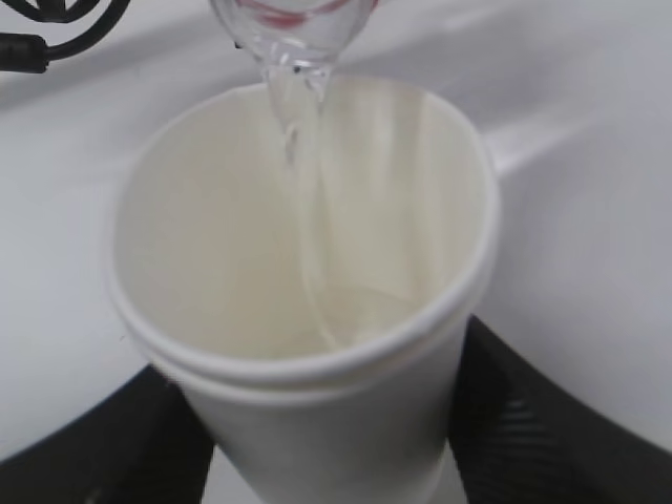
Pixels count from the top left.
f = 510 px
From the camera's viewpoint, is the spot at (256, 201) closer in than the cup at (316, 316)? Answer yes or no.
Yes
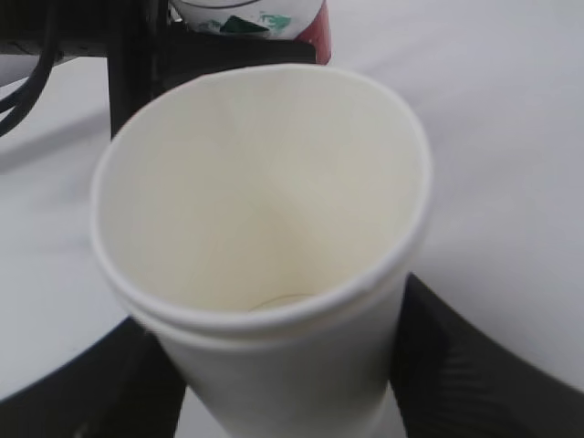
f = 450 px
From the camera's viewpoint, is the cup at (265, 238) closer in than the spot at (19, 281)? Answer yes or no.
Yes
